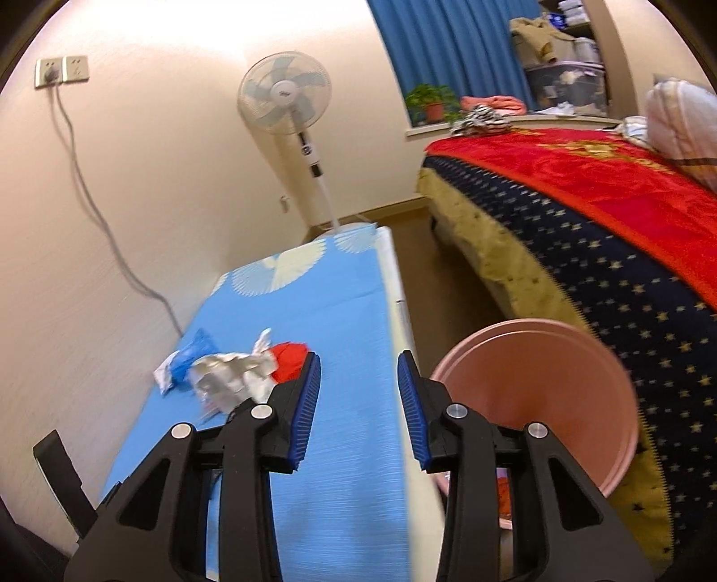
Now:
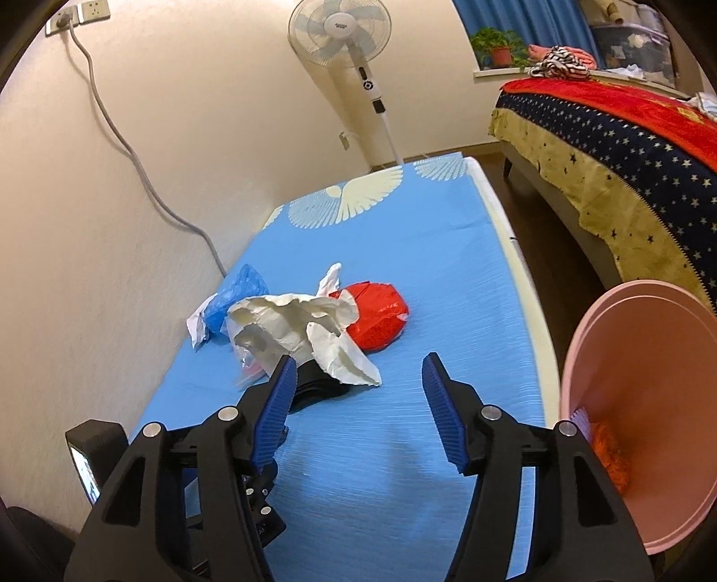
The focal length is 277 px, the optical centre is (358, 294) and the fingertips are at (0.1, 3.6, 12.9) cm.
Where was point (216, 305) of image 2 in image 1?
[179, 360]
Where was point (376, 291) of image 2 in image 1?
[293, 349]
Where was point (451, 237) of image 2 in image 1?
[353, 304]
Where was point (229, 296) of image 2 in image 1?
[189, 353]
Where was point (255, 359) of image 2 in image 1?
[211, 399]
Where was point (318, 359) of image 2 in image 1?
[253, 395]
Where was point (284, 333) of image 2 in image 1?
[231, 379]
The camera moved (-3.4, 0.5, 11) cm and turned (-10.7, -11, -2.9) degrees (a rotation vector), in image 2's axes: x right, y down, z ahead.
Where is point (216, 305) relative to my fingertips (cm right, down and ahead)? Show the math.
Match in image 1: (179, 360)
Lens distortion: too large to triangulate
Estimated depth ≈ 32.3 cm
Right of the camera ≈ -18.3 cm
Down from the camera ≈ 1.5 cm
From the fingertips = (right, down, depth) - fingertips = (-18.3, 1.5, 32.3) - (0.1, 3.6, 12.9) = (-18.4, -2.1, 19.4) cm
Between the fingers? no
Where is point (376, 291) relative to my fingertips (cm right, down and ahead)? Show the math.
Match in image 1: (293, 349)
Lens distortion: too large to triangulate
Estimated depth ≈ 25.6 cm
Right of the camera = (x - centre x) * depth / focal length = (376 - 358) * 25.6 / 277 = 1.7 cm
Down from the camera = (y - centre y) * depth / focal length = (291 - 294) * 25.6 / 277 = -0.3 cm
From the fingertips = (right, down, depth) - fingertips = (1.7, -0.3, 25.6) - (0.1, 3.6, 12.9) = (1.6, -3.9, 12.7) cm
Between the fingers? no
